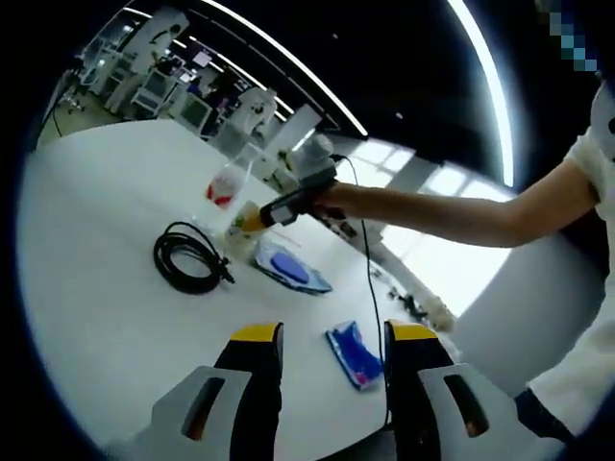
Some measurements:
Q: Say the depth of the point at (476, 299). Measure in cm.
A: 176.8 cm
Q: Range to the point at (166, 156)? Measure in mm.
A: 403 mm
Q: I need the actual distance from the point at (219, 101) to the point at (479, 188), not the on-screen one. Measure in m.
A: 3.674 m
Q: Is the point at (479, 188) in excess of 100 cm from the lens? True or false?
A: True
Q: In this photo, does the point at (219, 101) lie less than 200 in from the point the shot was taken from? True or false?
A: True
